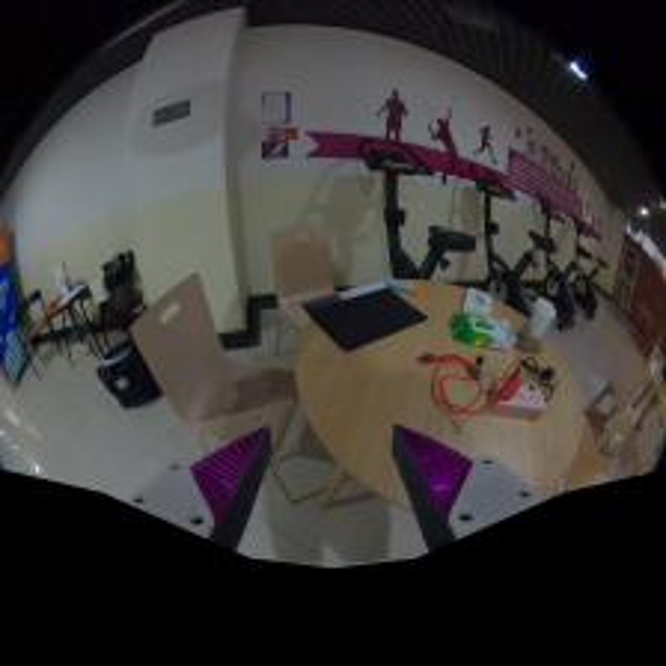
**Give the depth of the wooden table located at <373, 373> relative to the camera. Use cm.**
Around 59.9 cm.

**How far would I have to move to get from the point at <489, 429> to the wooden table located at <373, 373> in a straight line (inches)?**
It's about 12.0 in.

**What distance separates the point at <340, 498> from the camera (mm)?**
Roughly 1026 mm.

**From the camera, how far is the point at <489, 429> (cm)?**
Approximately 46.1 cm.

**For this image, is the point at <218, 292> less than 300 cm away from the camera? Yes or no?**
Yes.

